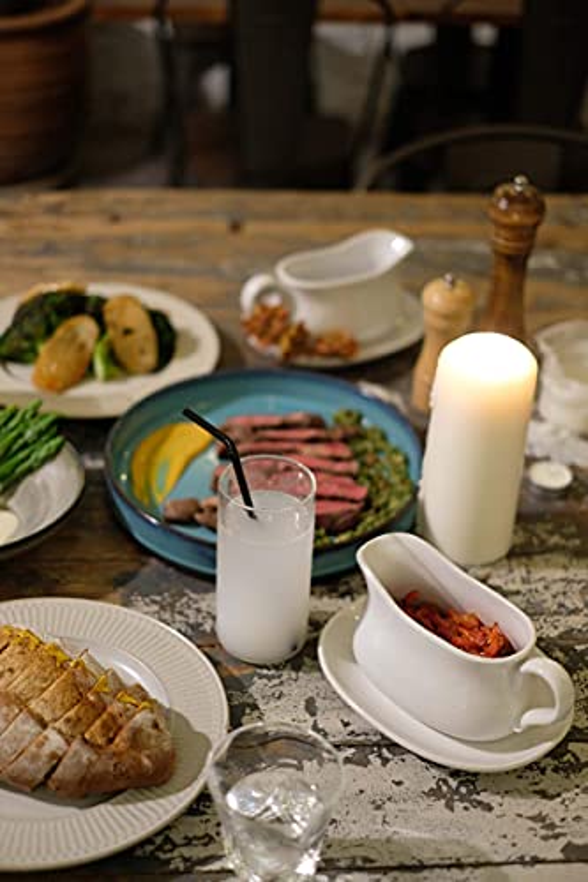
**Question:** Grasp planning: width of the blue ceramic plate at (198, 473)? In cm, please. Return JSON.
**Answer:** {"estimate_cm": 25.5}

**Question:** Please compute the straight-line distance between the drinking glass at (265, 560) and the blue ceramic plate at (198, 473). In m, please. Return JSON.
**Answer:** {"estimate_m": 0.242}

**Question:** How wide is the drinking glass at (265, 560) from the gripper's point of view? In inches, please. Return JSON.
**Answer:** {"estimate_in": 2.6}

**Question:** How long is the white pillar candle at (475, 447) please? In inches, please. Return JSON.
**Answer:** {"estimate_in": 6.8}

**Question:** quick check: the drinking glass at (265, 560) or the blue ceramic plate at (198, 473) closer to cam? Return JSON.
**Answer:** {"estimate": "drinking glass"}

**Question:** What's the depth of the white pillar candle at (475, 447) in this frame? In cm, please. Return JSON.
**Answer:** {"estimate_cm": 150.8}

